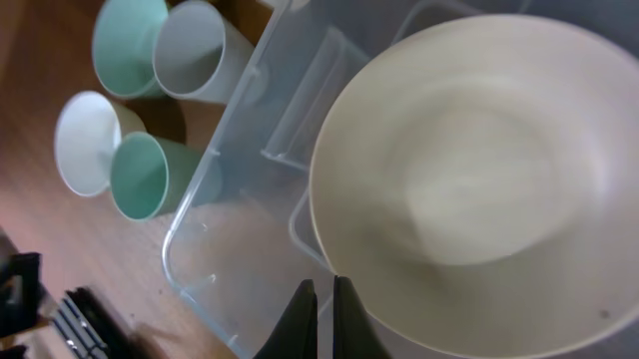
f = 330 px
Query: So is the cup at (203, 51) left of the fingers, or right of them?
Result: left
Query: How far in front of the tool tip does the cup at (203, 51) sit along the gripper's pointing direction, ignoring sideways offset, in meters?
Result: 0.250 m
